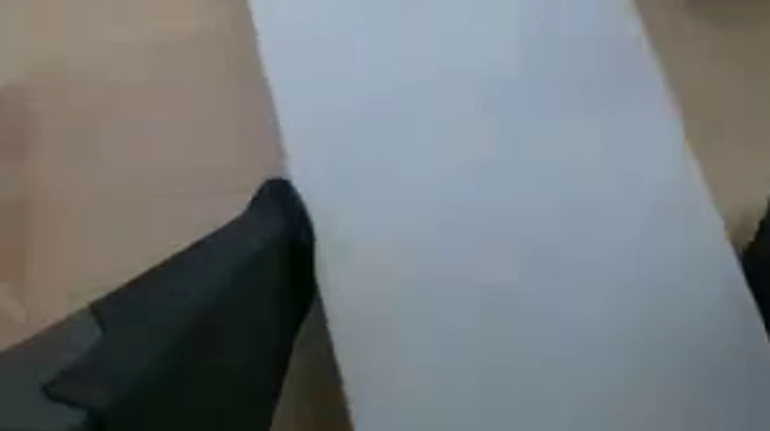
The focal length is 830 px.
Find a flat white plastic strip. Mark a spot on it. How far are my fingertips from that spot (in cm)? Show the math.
Where the fingertips would meet: pixel (520, 239), depth ≈ 11.0 cm
Flat white plastic strip: pixel (463, 114), depth ≈ 10.9 cm
Forward = object depth − fingertip depth = 10.9 − 11.0 = -0.1 cm
Right of the fingertips ≈ -0.7 cm
Down from the fingertips ≈ -1.6 cm
Distance = √(forward² + right² + down²) = √((-0.1)² + (-0.7)² + (-1.6)²) = 1.7 cm
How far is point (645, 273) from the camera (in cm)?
10.2
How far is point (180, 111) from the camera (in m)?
0.12
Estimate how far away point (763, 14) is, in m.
0.12
